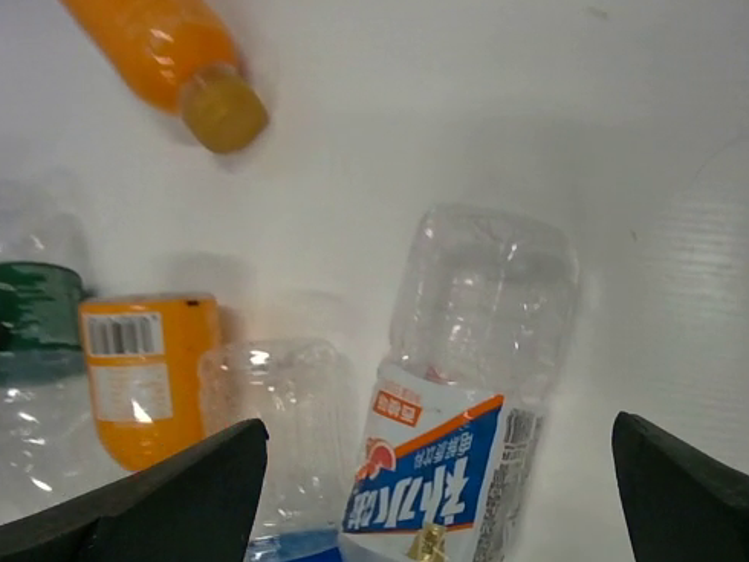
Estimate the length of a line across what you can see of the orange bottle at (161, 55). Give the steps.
True span: about 5.9 cm
Edges: (128, 82), (215, 13)
Span in pixels = sqrt((215 - 128)^2 + (82 - 13)^2) = 111 px
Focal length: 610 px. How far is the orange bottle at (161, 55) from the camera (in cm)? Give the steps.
Depth = focal length * true span / span in pixels = 610 * 5.9 / 111 = 32.4 cm
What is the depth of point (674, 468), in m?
0.108
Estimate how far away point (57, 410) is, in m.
0.358
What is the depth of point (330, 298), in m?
0.318
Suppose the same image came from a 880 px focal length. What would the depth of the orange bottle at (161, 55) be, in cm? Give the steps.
Depth = focal length * true span / span in pixels = 880 * 5.9 / 111 = 46.8 cm
